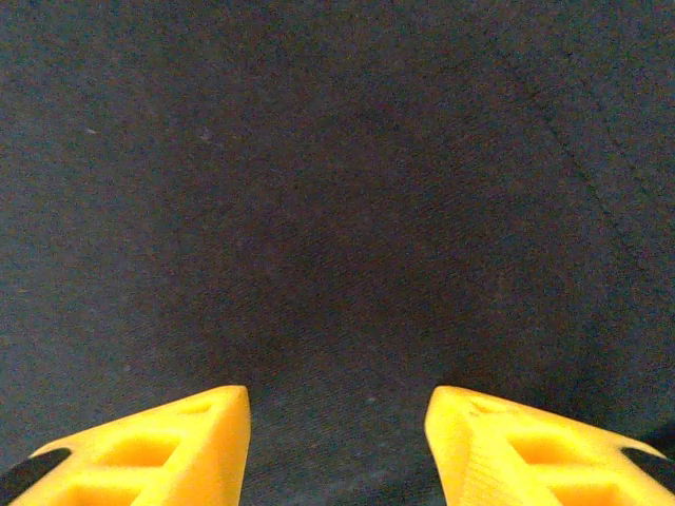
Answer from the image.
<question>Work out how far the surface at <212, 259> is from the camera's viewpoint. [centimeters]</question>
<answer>9.0 cm.</answer>
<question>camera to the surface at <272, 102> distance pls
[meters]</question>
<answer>Approximately 0.079 m.</answer>
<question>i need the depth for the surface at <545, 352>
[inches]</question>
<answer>Close to 3.3 in.</answer>
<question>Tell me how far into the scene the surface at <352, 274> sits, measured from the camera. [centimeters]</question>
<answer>Roughly 8.6 cm from the viewpoint.</answer>
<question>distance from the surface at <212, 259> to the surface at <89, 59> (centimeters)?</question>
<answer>Somewhere around 4.7 cm.</answer>
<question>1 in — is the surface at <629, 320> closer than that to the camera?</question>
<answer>nope</answer>
